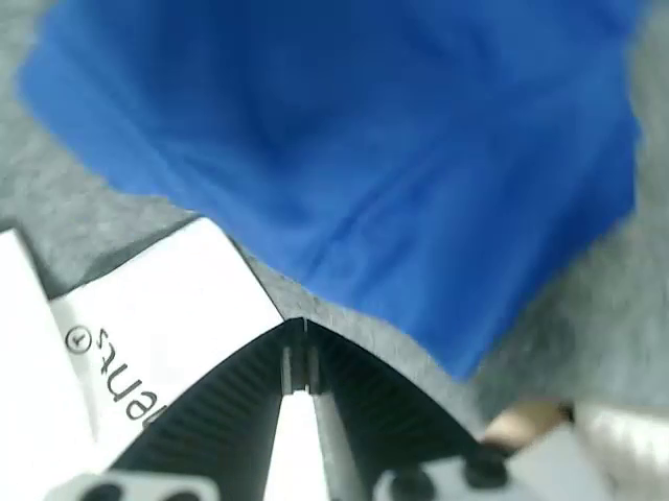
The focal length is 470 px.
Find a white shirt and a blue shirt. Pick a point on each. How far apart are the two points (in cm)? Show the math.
White shirt: pixel (168, 293), depth ≈ 19.4 cm
Blue shirt: pixel (397, 137), depth ≈ 17.6 cm
Gap across the image ≈ 11.0 cm
Depth gap = 19.4 - 17.6 = 1.8 cm
Distance = √(gap across the image² + depth gap²) = √(11.0² + 1.8²) = 11.1 cm
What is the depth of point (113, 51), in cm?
16.0
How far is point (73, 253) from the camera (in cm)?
19.7
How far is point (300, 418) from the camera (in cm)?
22.5
